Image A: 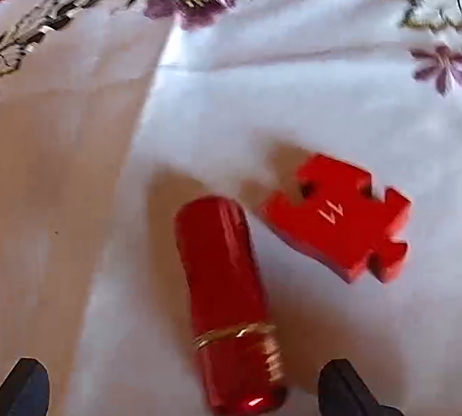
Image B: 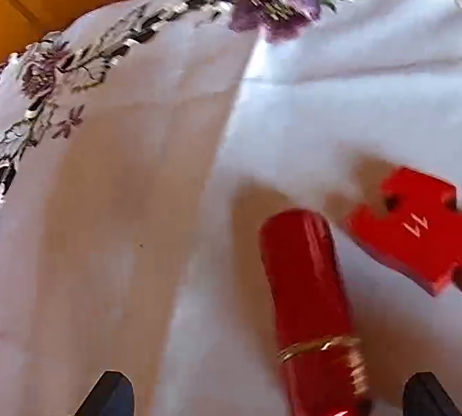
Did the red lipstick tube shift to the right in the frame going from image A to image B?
yes
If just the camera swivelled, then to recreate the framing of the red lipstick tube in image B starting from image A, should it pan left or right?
left
